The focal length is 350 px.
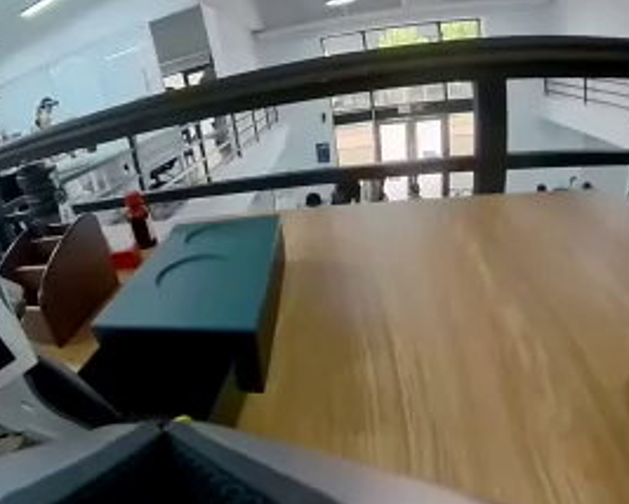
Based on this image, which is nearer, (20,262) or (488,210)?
(20,262)

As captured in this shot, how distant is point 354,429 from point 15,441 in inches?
8.94

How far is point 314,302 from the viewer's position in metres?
0.415

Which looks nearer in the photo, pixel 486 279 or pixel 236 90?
pixel 486 279

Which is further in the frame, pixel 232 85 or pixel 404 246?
pixel 232 85

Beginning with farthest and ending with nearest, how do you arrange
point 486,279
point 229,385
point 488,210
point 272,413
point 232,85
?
point 232,85
point 488,210
point 486,279
point 272,413
point 229,385

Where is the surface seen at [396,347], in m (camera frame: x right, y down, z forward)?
(0.079, 0.087, 0.345)

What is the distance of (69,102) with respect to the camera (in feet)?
15.042

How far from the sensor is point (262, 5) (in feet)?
19.853

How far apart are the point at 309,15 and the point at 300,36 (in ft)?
1.452

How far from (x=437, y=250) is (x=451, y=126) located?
23.622 feet

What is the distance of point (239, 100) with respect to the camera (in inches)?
27.91

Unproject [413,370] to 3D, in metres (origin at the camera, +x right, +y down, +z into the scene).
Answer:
(0.088, 0.100, 0.317)

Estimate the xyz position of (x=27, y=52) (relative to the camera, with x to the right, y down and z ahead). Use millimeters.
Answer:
(-4464, -3526, 4104)

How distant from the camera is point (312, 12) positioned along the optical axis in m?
6.199

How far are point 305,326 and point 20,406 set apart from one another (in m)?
0.288

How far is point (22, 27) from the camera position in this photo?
3774 millimetres

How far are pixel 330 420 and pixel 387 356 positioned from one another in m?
0.087

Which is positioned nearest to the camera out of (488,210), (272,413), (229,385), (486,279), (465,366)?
(229,385)

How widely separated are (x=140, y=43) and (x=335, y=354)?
582.4cm

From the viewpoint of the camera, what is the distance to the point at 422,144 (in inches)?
284.84

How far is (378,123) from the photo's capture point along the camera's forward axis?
23.722ft

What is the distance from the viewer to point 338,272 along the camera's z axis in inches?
18.61
